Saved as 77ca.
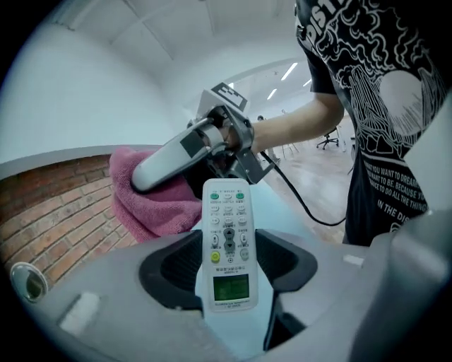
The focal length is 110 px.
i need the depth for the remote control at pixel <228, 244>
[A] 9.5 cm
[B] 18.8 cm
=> A
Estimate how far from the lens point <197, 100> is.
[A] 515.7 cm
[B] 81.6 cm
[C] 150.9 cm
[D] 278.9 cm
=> C
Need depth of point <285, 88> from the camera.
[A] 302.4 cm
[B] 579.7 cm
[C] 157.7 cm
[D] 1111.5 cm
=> A
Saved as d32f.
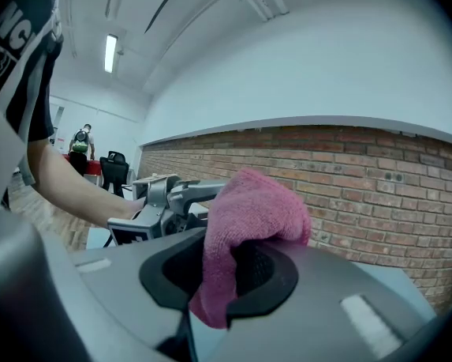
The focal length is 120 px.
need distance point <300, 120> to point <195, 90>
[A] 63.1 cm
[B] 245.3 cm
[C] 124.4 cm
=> C
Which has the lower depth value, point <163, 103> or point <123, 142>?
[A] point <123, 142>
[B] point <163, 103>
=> B
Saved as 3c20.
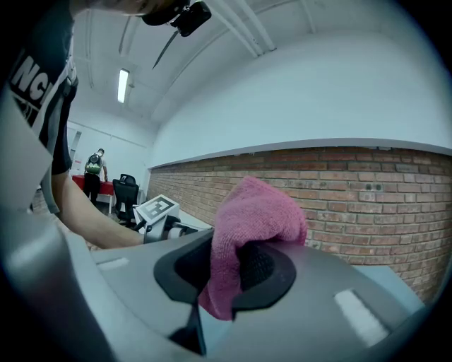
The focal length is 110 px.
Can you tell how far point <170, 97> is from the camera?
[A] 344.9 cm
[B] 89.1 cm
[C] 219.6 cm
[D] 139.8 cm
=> C
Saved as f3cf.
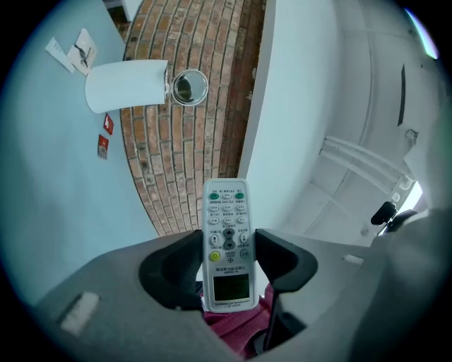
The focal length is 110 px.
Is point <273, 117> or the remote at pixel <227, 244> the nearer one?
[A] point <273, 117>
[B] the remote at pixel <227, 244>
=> B
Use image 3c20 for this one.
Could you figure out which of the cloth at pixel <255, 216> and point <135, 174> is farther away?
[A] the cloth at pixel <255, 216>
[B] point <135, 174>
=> B
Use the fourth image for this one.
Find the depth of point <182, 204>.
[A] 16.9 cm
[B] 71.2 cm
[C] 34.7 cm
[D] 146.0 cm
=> B
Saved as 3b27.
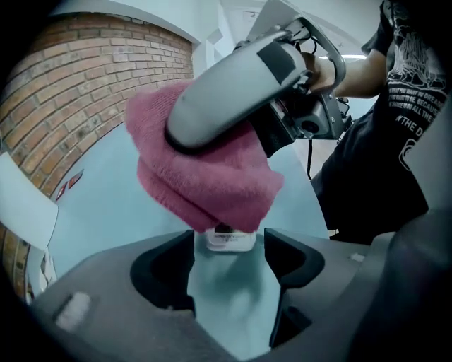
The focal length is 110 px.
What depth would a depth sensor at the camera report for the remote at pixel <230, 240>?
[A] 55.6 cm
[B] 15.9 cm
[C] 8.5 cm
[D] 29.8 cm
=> C
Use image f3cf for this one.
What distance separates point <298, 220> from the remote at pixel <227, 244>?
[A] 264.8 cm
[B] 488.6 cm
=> A
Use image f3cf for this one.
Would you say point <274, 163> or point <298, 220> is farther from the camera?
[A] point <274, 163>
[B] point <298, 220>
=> B
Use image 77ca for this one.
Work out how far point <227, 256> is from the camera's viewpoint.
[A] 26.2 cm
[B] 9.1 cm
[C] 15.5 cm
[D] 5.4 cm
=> B
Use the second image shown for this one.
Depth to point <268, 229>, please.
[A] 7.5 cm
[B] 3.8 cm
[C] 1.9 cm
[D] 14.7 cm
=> A
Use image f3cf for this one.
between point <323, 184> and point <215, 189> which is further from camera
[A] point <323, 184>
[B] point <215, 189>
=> A
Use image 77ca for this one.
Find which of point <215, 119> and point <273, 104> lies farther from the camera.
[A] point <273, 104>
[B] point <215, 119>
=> A
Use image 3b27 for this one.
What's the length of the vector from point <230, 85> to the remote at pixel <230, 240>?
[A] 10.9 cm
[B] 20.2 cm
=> A
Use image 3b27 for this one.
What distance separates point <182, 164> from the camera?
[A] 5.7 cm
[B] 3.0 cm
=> A
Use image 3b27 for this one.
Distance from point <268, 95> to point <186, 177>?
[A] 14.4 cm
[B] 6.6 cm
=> B
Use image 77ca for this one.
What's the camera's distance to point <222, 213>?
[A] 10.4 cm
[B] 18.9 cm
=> A
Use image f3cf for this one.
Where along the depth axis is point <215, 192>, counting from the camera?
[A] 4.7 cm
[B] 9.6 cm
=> B
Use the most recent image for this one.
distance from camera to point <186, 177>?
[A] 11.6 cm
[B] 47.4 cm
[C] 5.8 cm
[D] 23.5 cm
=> C
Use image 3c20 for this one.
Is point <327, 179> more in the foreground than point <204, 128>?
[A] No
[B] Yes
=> B
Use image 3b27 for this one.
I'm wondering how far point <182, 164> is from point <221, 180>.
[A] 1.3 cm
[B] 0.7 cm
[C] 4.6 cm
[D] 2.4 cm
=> D
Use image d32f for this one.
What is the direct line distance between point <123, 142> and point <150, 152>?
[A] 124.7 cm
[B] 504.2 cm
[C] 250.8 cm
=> A
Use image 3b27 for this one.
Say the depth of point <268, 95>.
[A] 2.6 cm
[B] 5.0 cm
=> B
